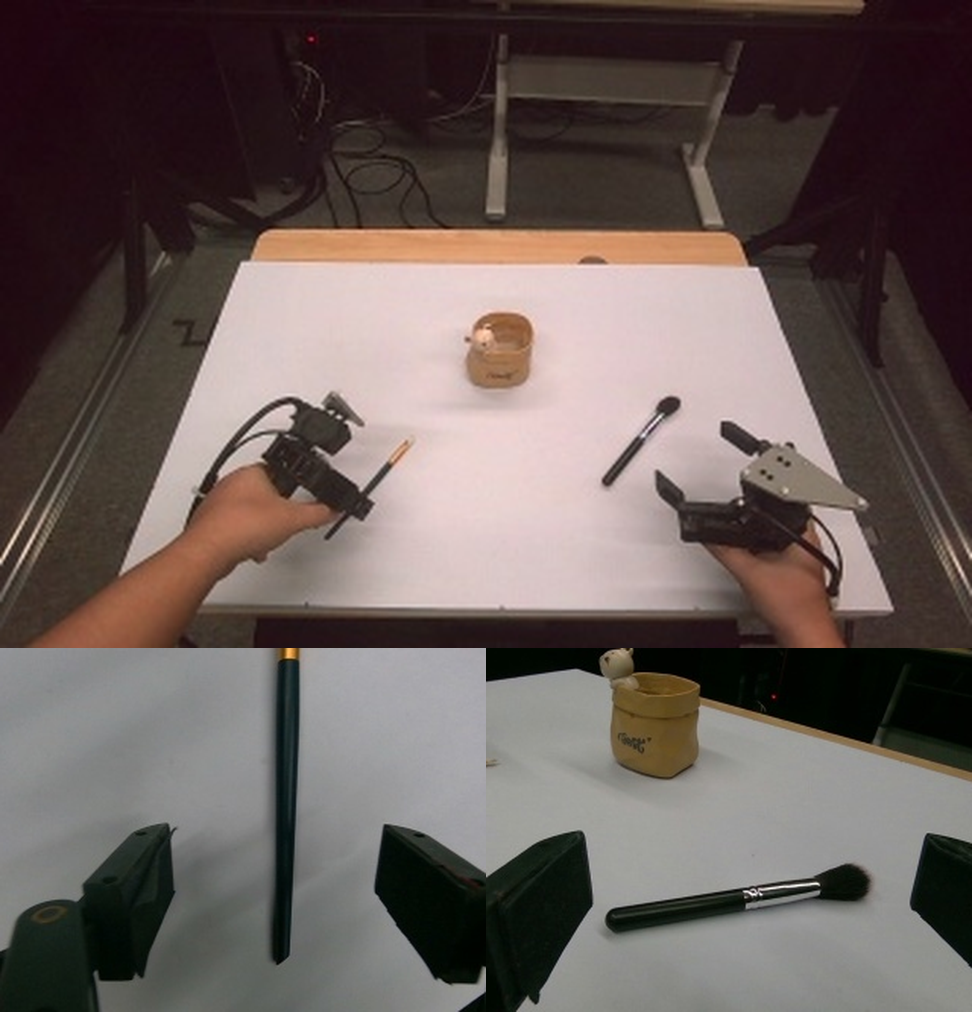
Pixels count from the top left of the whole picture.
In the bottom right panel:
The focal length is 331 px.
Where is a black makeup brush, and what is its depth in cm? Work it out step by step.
Pixel: (737, 897)
Endpoints: (606, 915), (869, 879)
Size in pixels = sqrt((869 - 606)^2 + (915 - 879)^2) = 265 px
Actual size: about 14.8 cm
Distance from the camera = focal length * actual size / size in pixels = 331 * 14.8 / 265 = 18.5 cm
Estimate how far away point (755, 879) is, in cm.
21.3
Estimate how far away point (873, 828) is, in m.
0.270
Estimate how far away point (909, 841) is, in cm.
25.9
